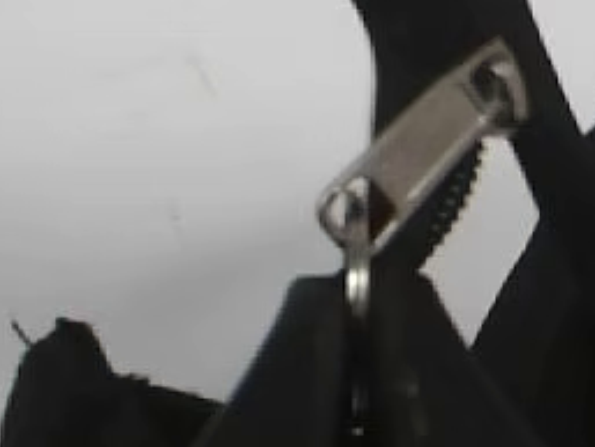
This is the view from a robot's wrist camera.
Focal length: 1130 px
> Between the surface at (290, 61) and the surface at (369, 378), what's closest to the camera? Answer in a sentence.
The surface at (369, 378) sits closer.
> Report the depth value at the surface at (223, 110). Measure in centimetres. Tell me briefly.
Depth: 44.9 centimetres.
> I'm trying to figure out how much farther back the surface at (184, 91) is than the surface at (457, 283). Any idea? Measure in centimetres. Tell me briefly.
About 6.7 centimetres.
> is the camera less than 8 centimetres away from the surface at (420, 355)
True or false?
False
